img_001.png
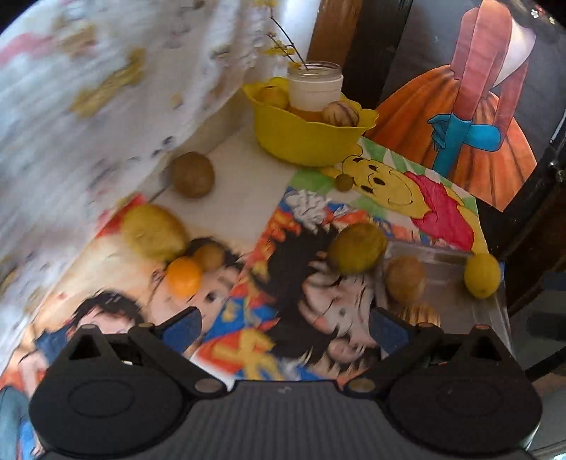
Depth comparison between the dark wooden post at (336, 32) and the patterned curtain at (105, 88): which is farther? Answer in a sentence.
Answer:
The dark wooden post is the farther one.
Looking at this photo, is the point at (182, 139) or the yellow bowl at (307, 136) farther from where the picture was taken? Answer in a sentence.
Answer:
The yellow bowl at (307, 136) is the farther one.
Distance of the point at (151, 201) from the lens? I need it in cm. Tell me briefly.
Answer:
Roughly 29.1 cm from the viewpoint.
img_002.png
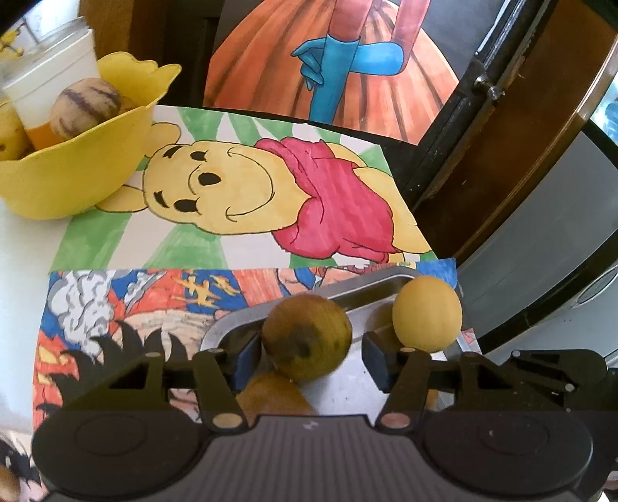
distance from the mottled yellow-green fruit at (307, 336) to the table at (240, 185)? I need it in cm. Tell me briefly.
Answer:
19.5 cm
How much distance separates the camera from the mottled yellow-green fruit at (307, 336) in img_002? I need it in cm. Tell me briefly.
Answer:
Somewhere near 13.3 cm.
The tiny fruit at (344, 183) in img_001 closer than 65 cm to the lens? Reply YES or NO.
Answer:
YES
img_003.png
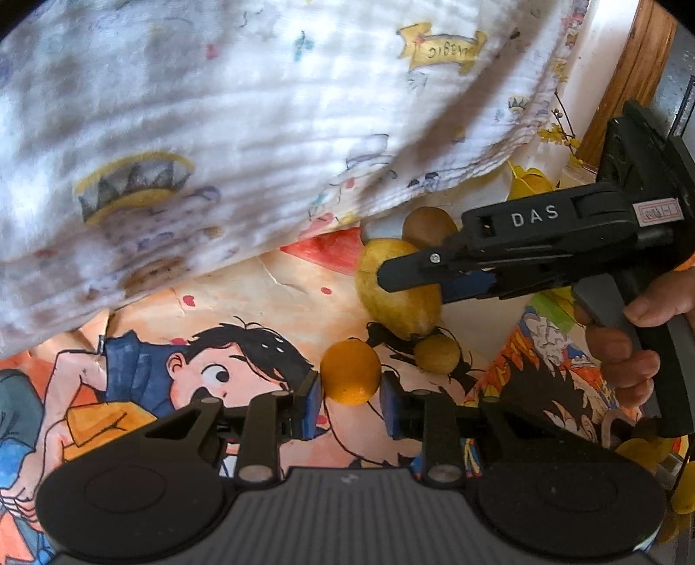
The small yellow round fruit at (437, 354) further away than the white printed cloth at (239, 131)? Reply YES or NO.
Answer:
YES
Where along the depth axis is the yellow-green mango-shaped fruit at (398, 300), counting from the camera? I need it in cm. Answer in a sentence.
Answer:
The camera is 18.6 cm from the yellow-green mango-shaped fruit at (398, 300).
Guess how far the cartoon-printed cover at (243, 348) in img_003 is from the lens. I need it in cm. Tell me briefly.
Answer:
Close to 17.0 cm.
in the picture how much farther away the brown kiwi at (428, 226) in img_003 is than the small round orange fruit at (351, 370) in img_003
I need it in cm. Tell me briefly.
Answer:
12.1 cm.
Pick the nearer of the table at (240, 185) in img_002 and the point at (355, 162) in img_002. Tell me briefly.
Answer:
The table at (240, 185) in img_002.
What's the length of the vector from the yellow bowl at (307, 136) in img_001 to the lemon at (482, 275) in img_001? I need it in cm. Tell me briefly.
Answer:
Around 29.0 cm, point to point.
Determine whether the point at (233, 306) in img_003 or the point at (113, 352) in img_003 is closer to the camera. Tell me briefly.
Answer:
Going with the point at (113, 352) in img_003.
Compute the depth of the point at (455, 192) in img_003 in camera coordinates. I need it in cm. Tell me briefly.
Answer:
Roughly 33.9 cm from the viewpoint.
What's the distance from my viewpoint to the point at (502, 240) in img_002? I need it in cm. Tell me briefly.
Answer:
62.4 cm, roughly.
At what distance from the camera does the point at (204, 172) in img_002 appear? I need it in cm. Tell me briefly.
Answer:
Looks like 27.0 cm.
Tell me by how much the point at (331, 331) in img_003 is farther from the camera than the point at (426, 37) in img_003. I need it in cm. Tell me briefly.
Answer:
Just about 10.4 cm.
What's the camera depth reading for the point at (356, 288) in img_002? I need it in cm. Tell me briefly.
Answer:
Depth: 22.1 cm.
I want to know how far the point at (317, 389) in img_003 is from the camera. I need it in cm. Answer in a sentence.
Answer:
It's about 12.9 cm away.
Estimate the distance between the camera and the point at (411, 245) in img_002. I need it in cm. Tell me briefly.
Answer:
About 30.5 cm.
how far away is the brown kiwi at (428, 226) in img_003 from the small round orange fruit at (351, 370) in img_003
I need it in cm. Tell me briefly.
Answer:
About 16.7 cm, straight-line.
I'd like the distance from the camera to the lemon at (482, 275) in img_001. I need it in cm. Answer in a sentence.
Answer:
It's 25.6 cm away.
